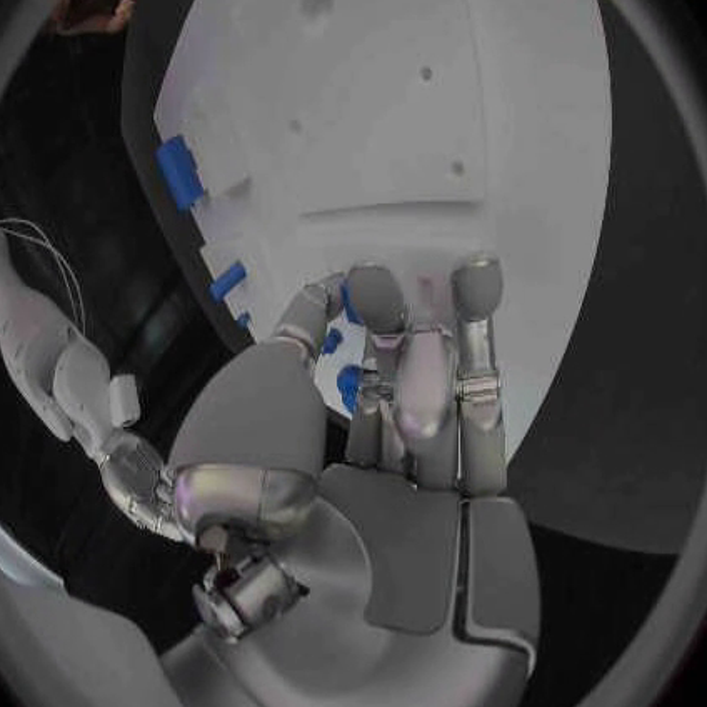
Q: Depth of pixel <506, 304> from the viewer?
A) 9.3 cm
B) 20.2 cm
A: A) 9.3 cm
Q: How far from the camera would you say pixel <202, 217> is?
A) 59.1 cm
B) 35.2 cm
C) 99.1 cm
D) 21.0 cm
A: D) 21.0 cm
Q: Pixel <537, 386> — depth?
A) 10.6 cm
B) 5.7 cm
A: A) 10.6 cm
Q: Estimate, in the real 3D scene, the distance from pixel <521, 290> to pixel <399, 267>.
A) 2.7 cm
B) 27.6 cm
C) 5.9 cm
D) 12.8 cm
A: C) 5.9 cm
Q: Do you think pixel <399, 267> or pixel <335, 391> is closer to the camera?
A) pixel <399, 267>
B) pixel <335, 391>
A: A) pixel <399, 267>
Q: Tell me if pixel <521, 290> is farther away than pixel <372, 245>.
A) Yes
B) No
A: B) No
